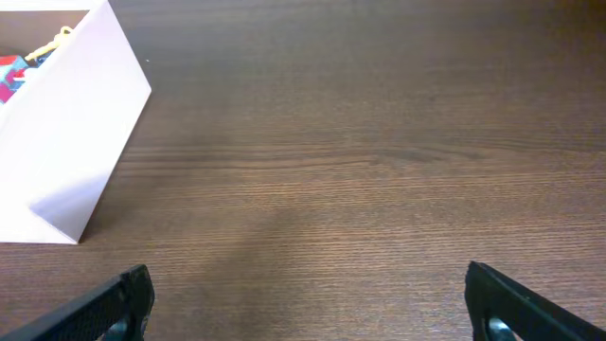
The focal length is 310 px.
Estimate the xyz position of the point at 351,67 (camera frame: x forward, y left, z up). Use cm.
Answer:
(37.2, -6.2, 12.3)

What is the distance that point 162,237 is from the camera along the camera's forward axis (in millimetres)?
241

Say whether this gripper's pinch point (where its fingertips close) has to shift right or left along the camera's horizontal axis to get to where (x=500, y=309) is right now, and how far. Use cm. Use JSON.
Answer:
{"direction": "right", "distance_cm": 5.0}

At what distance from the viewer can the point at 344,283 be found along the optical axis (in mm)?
217

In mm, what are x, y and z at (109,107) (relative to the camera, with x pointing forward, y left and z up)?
(273, 171, 55)

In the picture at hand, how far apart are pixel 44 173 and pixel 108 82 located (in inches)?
4.02

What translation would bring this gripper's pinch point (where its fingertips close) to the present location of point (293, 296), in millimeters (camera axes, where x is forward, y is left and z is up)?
(118, 5, -53)

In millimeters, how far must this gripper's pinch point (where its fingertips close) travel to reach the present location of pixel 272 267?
137

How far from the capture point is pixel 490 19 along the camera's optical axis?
1.434ft

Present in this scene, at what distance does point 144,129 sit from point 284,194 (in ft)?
0.550

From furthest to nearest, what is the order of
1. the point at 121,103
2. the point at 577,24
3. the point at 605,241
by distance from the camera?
the point at 577,24
the point at 121,103
the point at 605,241

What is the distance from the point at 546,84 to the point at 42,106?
478 millimetres

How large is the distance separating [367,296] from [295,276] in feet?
0.170

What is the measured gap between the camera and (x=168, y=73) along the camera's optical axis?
1.220 feet

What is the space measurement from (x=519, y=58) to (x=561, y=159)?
16.6 cm

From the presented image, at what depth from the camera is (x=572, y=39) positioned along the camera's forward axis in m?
0.403

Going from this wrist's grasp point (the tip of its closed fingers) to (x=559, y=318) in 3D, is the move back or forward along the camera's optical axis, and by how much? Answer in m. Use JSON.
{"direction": "back", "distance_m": 0.034}

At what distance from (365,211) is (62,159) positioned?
0.232 metres

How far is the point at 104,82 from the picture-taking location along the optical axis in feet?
0.872

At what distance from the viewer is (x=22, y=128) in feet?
0.620

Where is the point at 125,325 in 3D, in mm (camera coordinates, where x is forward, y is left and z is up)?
(84, 48, -43)

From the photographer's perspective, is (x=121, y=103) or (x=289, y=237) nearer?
(x=289, y=237)

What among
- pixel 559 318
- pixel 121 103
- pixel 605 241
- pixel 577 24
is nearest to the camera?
pixel 559 318

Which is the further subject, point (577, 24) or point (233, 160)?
point (577, 24)

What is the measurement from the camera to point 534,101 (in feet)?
1.083

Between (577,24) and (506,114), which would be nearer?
(506,114)

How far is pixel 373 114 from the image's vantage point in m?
0.322
